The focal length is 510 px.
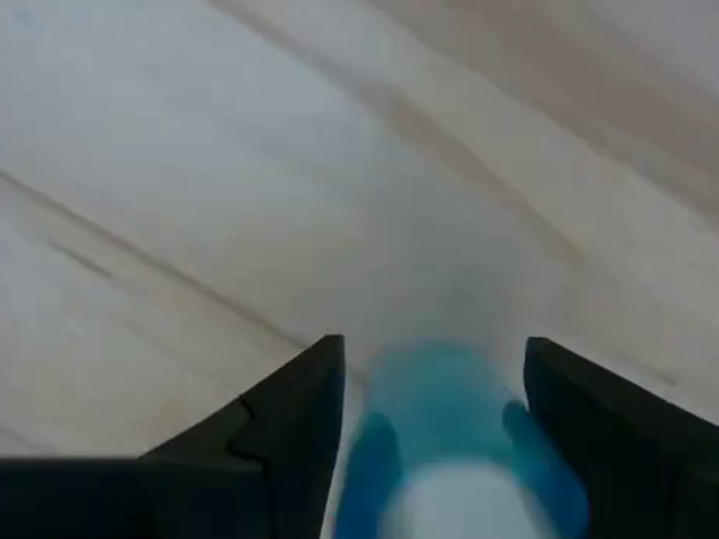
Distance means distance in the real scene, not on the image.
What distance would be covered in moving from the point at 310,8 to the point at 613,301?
10.5 cm

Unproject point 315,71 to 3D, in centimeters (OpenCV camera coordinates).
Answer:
(-1.0, -4.8, 12.3)

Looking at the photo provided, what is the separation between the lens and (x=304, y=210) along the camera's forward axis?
0.420ft

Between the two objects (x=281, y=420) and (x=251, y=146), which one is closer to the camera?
(x=281, y=420)

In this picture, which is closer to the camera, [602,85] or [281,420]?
[281,420]

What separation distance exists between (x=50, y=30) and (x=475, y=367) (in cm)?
13.3

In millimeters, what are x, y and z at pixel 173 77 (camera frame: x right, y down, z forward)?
(-45, -46, 124)

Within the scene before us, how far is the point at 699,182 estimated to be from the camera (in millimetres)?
123

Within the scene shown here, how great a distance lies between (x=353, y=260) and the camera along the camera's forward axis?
0.13m

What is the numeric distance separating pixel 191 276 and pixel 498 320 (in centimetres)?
8.0

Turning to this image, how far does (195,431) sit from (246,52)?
92mm

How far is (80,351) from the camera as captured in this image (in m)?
0.14

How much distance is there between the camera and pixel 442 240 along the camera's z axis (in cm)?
12.8

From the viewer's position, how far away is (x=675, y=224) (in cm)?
12.5

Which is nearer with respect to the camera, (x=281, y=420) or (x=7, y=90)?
(x=281, y=420)

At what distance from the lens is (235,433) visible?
65mm

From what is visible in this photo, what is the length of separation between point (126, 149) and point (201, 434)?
88 mm

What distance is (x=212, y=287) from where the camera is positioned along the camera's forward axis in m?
0.13

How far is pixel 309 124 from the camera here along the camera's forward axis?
4.91 inches

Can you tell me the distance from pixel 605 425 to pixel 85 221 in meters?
0.12

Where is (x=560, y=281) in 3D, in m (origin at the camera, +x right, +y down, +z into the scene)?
(0.052, 0.003, 0.129)
